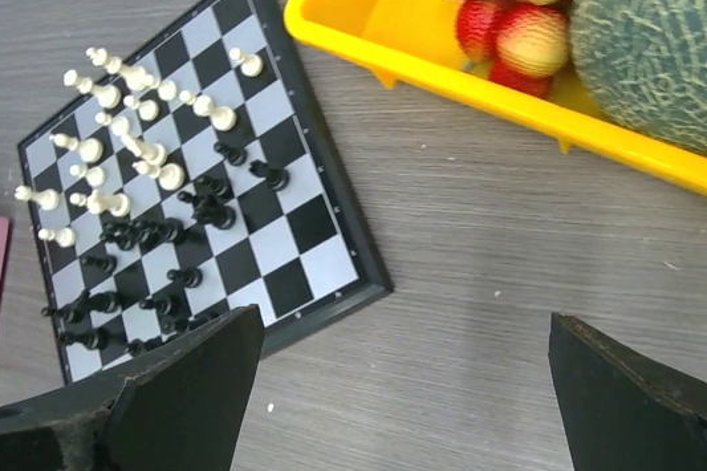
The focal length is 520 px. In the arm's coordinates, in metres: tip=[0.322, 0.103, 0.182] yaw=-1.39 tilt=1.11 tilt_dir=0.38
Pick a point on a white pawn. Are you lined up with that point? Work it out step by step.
White pawn: at (248, 63)
Going straight down, the gripper lands at: (513, 344)
Error right in the image ~ -0.179 m
Error up in the image ~ 0.200 m
Image right, in the arm's axes = (cos(yaw), sin(yaw)) = (cos(-1.39), sin(-1.39)) = (0.180, -0.984)
Image up, in the arm's axes = (-sin(yaw), cos(yaw)) = (0.984, 0.180)
Move = error right * image right + error up * image up = -0.179 * (0.180, -0.984) + 0.200 * (0.984, 0.180) = (0.165, 0.212) m
New position = tip + move = (0.322, 0.103) + (0.165, 0.212) = (0.487, 0.315) m
Length of the move = sqrt(0.165**2 + 0.212**2) = 0.269 m
Lined up (within 0.02 m)? 0.269 >= 0.02, so no
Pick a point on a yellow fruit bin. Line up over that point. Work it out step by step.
Yellow fruit bin: at (364, 3)
Going straight down, the gripper lands at: (513, 344)
Error right in the image ~ -0.089 m
Error up in the image ~ 0.229 m
Image right, in the arm's axes = (cos(yaw), sin(yaw)) = (cos(-1.39), sin(-1.39)) = (0.180, -0.984)
Image up, in the arm's axes = (-sin(yaw), cos(yaw)) = (0.984, 0.180)
Move = error right * image right + error up * image up = -0.089 * (0.180, -0.984) + 0.229 * (0.984, 0.180) = (0.209, 0.129) m
New position = tip + move = (0.322, 0.103) + (0.209, 0.129) = (0.531, 0.232) m
Length of the move = sqrt(0.209**2 + 0.129**2) = 0.246 m
Already lined up (within 0.02 m)? 0.246 >= 0.02, so no
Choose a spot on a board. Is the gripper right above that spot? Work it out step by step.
Board: at (296, 255)
Going straight down, the gripper lands at: (513, 344)
Error right in the image ~ -0.137 m
Error up in the image ~ 0.058 m
Image right, in the arm's axes = (cos(yaw), sin(yaw)) = (cos(-1.39), sin(-1.39)) = (0.180, -0.984)
Image up, in the arm's axes = (-sin(yaw), cos(yaw)) = (0.984, 0.180)
Move = error right * image right + error up * image up = -0.137 * (0.180, -0.984) + 0.058 * (0.984, 0.180) = (0.032, 0.145) m
New position = tip + move = (0.322, 0.103) + (0.032, 0.145) = (0.354, 0.248) m
Length of the move = sqrt(0.032**2 + 0.145**2) = 0.148 m
Lined up (within 0.02 m)? 0.148 >= 0.02, so no
